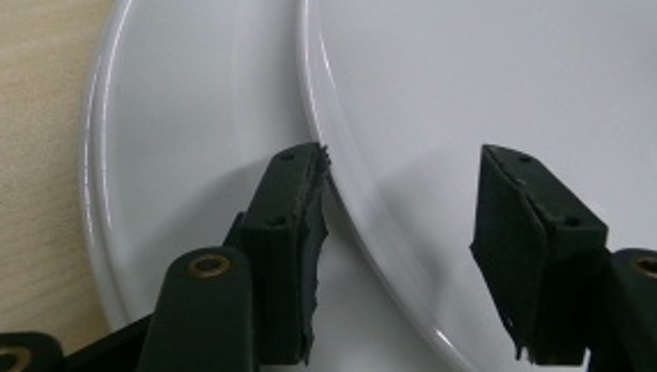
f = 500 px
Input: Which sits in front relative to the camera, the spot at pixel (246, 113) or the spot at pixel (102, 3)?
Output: the spot at pixel (246, 113)
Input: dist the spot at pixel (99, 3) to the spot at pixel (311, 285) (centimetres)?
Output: 9.3cm
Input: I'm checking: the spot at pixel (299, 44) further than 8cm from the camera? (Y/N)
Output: Y
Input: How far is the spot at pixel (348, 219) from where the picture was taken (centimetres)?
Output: 9.8cm
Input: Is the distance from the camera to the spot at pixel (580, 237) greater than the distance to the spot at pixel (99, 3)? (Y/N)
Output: N
